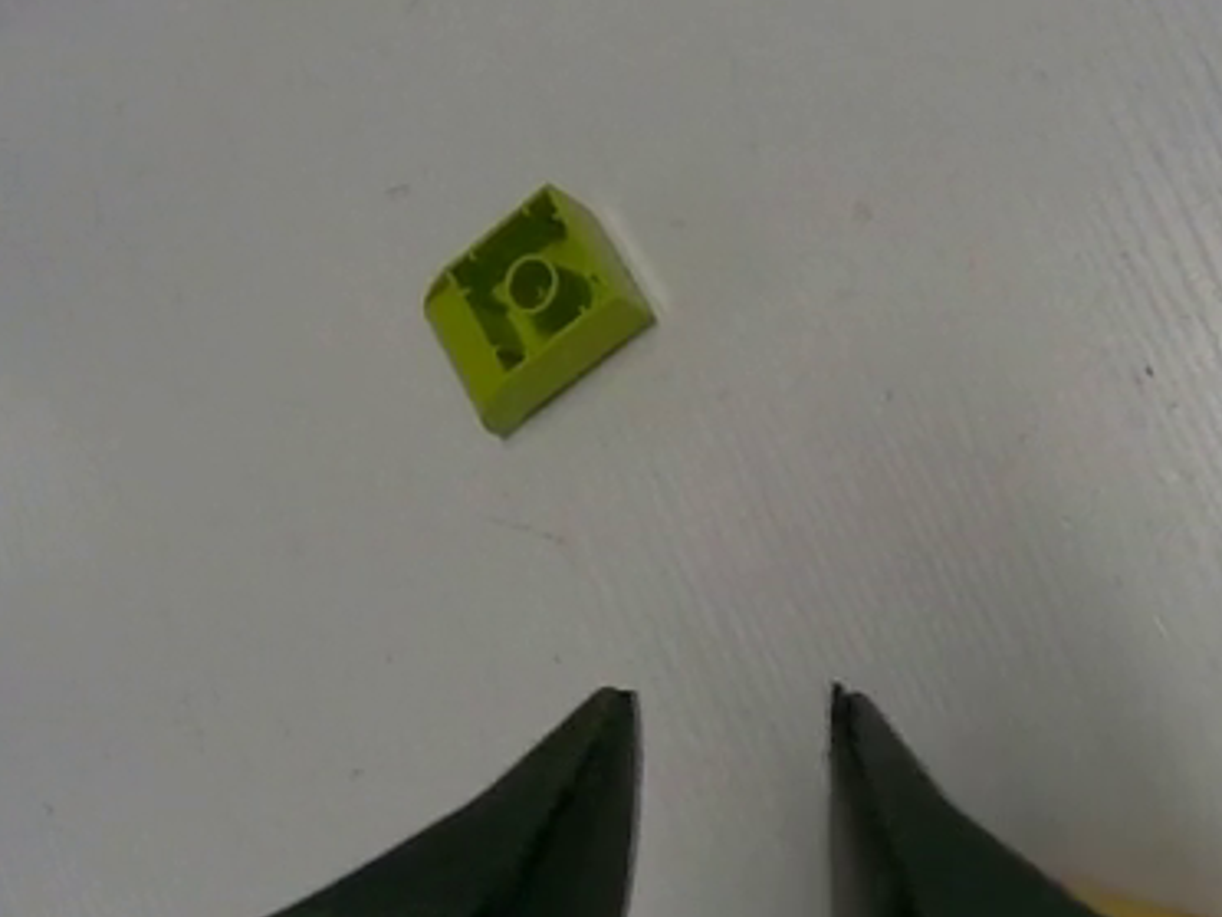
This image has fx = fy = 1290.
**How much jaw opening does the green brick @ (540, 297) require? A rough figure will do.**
About 4 cm

